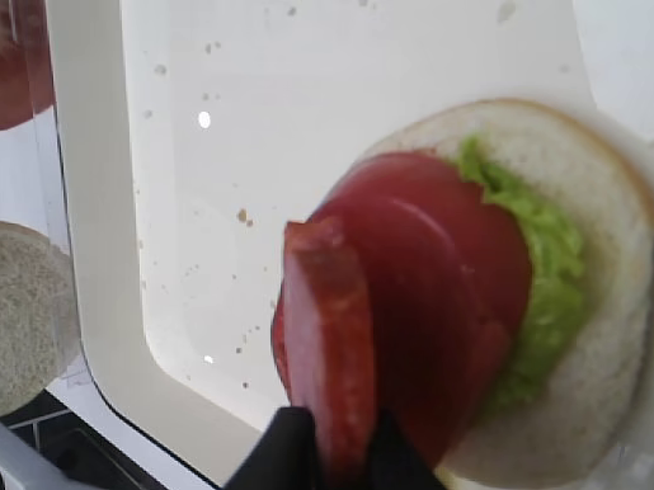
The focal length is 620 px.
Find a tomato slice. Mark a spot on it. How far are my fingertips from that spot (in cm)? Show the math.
Where the fingertips would meet: at (335, 456), depth ≈ 11.9 cm
Tomato slice: at (443, 259), depth ≈ 12.3 cm
Ahead = object depth - fingertip depth = 12.3 - 11.9 = 0.4 cm
Right of the fingertips ≈ 2.1 cm
Down from the fingertips ≈ -3.8 cm
Total distance = sqrt(ahead^2 + right^2 + down^2) = sqrt(0.4^2 + 2.1^2 + (-3.8)^2) = 4.4 cm
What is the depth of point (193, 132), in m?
0.22
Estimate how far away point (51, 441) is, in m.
0.40
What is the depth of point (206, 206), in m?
0.22
